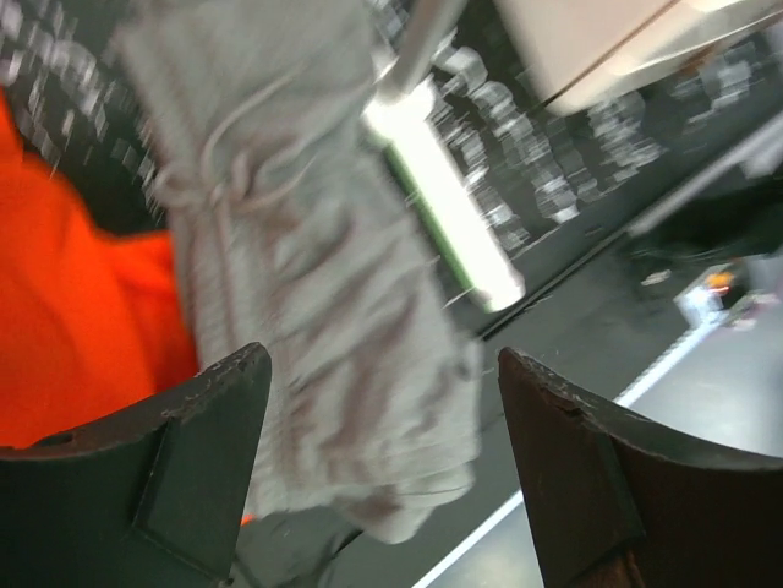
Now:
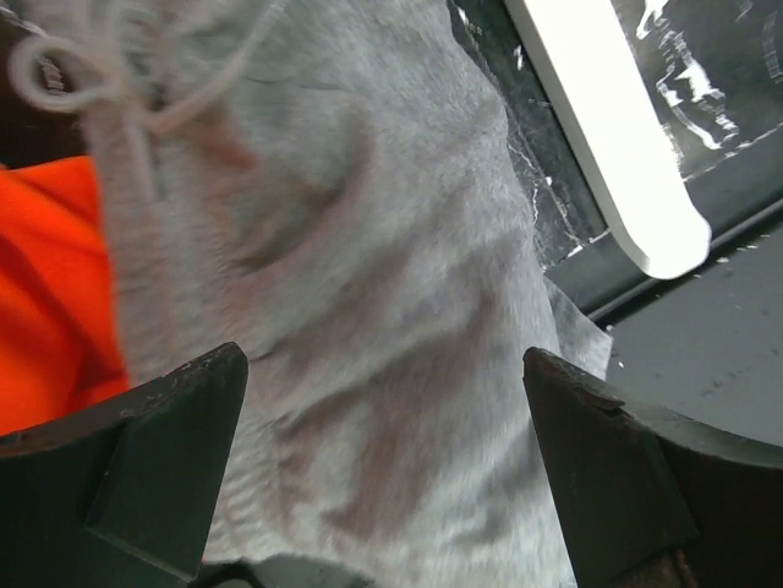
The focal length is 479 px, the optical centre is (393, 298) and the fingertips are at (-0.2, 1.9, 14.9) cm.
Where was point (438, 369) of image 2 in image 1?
[388, 336]
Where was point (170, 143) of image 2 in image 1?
[243, 219]
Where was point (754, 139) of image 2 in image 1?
[539, 238]
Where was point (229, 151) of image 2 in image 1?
[283, 221]
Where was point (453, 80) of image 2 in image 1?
[383, 201]
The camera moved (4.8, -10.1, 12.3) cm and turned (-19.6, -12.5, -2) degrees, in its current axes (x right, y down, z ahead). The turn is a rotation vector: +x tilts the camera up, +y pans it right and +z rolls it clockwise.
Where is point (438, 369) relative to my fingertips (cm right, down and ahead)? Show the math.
Same point in image 1: (388, 336)
Lens distortion: small
Corrected for the turn = (388, 336) rotated by (19.6, 12.5, 2) degrees = (498, 169)
Shift in y = 169 - 369 = -200 px
Pixels from centre = 169 - 298 = -129 px
Depth = (focal length × move down - pixels from centre × move ahead) / shift = (479 × (-10.1) - (-129) × 12.3) / (-200) = (-4837.9 - (-1586.7)) / (-200) = -3251.2 / (-200) = 16.3 cm
Right of the camera = (x - centre x) × depth / focal length = (438 - 393) × 16.3 / 479 = 1.5 cm
Down from the camera = (y - centre y) × depth / focal length = (369 - 298) × 16.3 / 479 = 2.4 cm
Offset = (right, down, depth) - fingertips = (1.5, 2.4, 16.3) - (-0.2, 1.9, 14.9) = (1.7, 0.5, 1.4) cm
Between the fingers? maybe
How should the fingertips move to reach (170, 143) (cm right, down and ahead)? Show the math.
Same point in image 1: (243, 219)
Lens distortion: small
Corrected for the turn = (243, 219) rotated by (19.6, 12.5, 2) degrees = (348, 37)
Shift in x = 348 - 170 = 178 px
Pixels from centre = 348 - 393 = -45 px
Depth = (focal length × move right - pixels from centre × move ahead) / shift = (479 × 4.8 - (-45) × 12.3) / 178 = (2299.2 - (-553.5)) / 178 = 2852.7 / 178 = 16.0 cm
Right of the camera = (x - centre x) × depth / focal length = (170 - 393) × 16.0 / 479 = -7.4 cm
Down from the camera = (y - centre y) × depth / focal length = (143 - 298) × 16.0 / 479 = -5.2 cm
Offset = (right, down, depth) - fingertips = (-7.4, -5.2, 16.0) - (-0.2, 1.9, 14.9) = (-7.2, -7.1, 1.1) cm
Between the fingers? no
